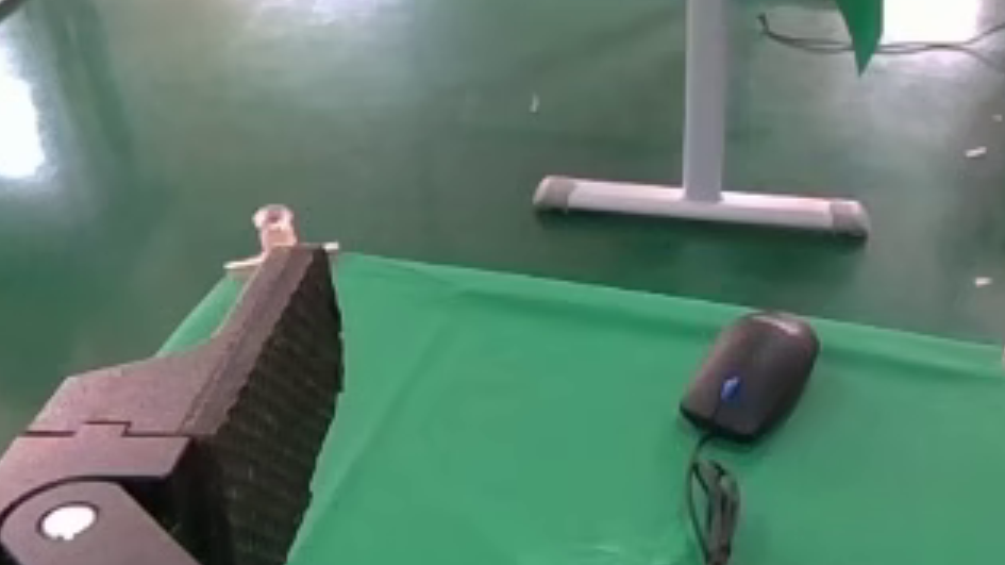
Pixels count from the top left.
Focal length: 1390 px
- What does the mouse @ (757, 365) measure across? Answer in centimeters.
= 6.2
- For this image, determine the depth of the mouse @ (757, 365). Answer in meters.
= 0.846
